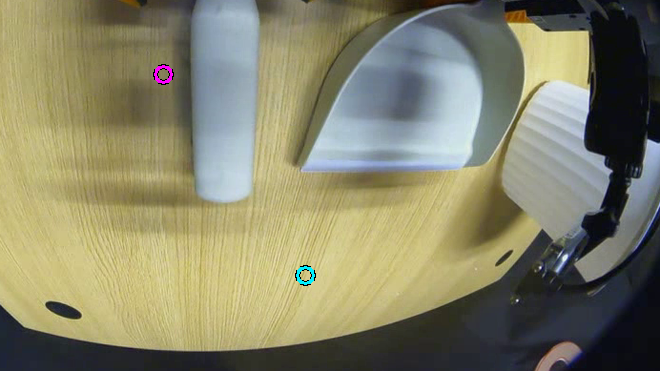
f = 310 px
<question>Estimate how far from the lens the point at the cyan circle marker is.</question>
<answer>12.5 inches</answer>
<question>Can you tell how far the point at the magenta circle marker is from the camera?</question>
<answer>6.0 inches</answer>
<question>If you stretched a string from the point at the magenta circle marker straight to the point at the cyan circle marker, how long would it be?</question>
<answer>10.0 inches</answer>
